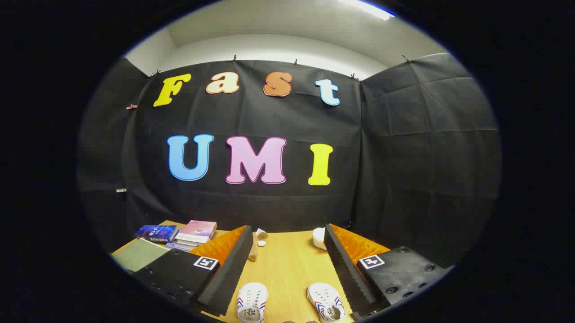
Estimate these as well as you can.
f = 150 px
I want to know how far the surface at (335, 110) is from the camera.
Depth: 957 mm.
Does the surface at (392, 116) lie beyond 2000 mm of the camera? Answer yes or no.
No
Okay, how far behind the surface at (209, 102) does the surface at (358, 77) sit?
294 mm.
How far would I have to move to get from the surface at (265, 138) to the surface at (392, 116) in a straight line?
Straight line: 838 mm.
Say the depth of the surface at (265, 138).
The camera is 843 mm from the surface at (265, 138).
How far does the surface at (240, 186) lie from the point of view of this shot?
I'd estimate 813 mm.
